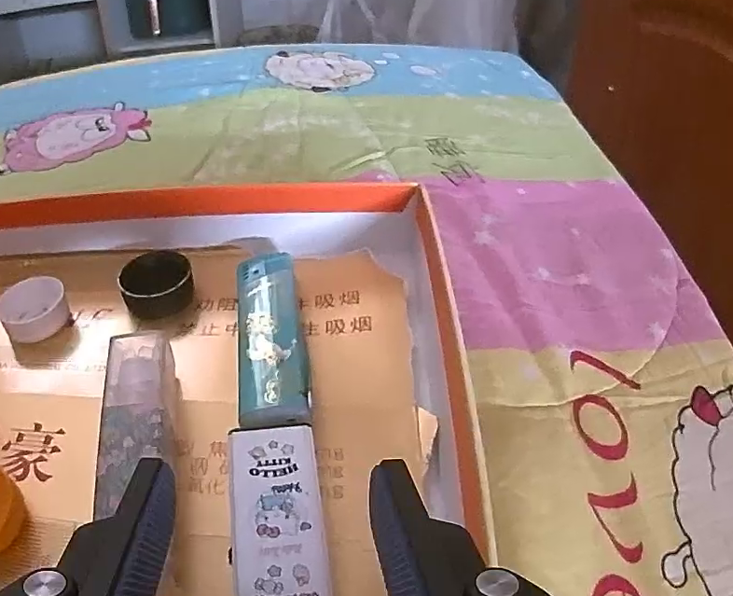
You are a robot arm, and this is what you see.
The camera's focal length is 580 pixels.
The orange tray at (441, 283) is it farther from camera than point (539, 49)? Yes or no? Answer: No
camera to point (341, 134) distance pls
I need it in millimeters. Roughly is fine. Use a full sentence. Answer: The distance between the lens and point (341, 134) is 344 millimeters.
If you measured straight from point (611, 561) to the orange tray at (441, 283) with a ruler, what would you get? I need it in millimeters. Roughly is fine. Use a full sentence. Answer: The real-world distance between point (611, 561) and the orange tray at (441, 283) is approximately 105 millimeters.
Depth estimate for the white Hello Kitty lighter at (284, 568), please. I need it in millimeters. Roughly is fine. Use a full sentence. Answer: The picture puts the white Hello Kitty lighter at (284, 568) at a depth of 131 millimeters.
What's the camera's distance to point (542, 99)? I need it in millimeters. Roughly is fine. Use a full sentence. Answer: Looking through the camera, point (542, 99) is about 415 millimeters away.
